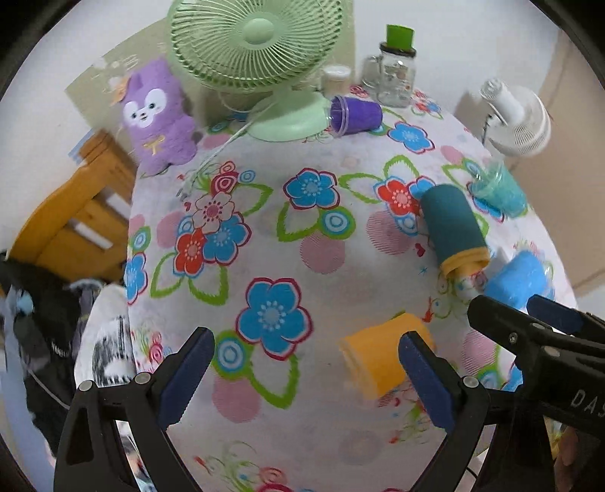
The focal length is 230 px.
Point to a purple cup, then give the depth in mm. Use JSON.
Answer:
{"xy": [356, 115], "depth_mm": 303}

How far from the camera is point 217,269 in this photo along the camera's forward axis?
28.4 cm

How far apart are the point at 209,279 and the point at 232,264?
0.120ft

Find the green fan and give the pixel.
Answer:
(261, 57)

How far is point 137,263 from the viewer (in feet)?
0.996

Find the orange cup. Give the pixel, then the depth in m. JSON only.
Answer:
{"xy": [382, 356], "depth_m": 0.168}

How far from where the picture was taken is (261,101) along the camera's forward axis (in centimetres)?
39.1

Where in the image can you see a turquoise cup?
(499, 189)

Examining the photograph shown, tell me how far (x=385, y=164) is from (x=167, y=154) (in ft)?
1.256

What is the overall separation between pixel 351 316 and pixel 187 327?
0.658ft

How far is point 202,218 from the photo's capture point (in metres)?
0.319

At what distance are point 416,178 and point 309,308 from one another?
248 mm

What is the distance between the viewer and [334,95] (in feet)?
1.308

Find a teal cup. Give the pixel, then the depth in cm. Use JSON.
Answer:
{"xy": [452, 227], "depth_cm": 21.8}

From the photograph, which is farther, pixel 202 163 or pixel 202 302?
pixel 202 163

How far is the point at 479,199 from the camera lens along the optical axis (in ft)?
0.928

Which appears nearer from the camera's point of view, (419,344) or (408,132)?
(419,344)

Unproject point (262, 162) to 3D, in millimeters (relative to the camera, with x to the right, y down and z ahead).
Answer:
(-68, -165, 348)

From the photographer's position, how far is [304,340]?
0.242 metres

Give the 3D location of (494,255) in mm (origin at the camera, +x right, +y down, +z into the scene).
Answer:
(269, -12, 248)

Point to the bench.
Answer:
[60,230]

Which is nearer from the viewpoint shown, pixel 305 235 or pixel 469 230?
pixel 469 230

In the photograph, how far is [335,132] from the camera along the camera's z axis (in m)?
0.358
